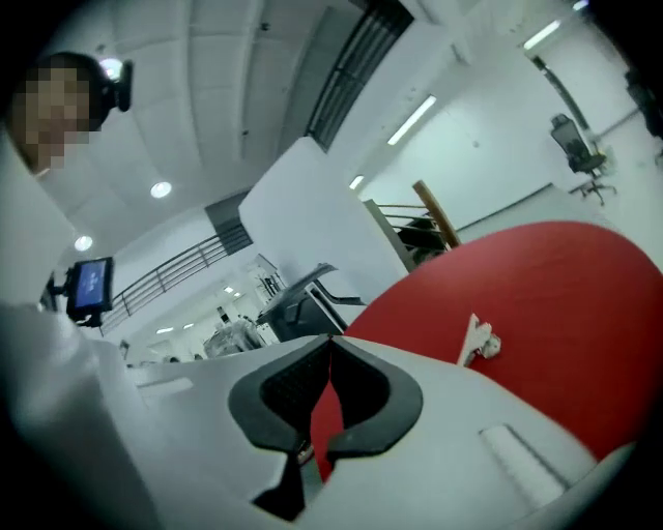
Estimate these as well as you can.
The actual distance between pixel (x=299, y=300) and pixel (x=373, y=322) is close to 50.1 centimeters.
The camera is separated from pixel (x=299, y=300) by 97.4 centimeters.
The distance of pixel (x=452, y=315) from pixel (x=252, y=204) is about 355.2 centimeters.
